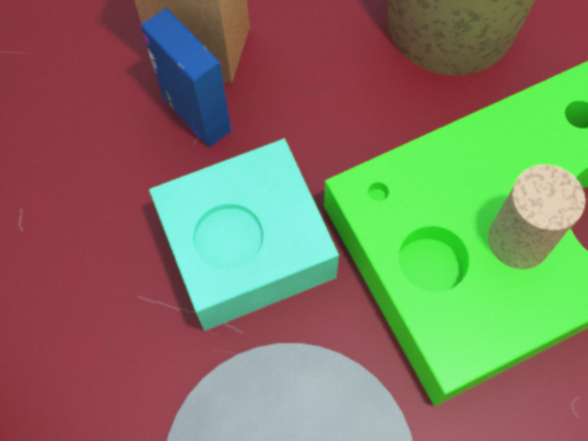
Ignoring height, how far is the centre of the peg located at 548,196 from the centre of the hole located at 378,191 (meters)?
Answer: about 0.063 m
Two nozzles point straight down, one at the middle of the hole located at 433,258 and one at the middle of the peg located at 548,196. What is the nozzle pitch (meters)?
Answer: about 0.037 m
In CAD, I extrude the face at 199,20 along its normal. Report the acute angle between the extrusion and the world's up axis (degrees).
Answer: about 90 degrees
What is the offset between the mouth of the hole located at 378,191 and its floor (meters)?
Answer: about 0.008 m
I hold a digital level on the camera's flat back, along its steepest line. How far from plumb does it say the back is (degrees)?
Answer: about 68 degrees
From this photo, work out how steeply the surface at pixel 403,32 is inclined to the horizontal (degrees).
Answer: about 86 degrees
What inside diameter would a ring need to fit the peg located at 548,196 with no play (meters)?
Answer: about 0.026 m
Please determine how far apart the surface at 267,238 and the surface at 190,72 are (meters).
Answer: about 0.076 m
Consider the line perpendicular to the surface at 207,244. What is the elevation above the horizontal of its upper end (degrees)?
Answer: about 90 degrees
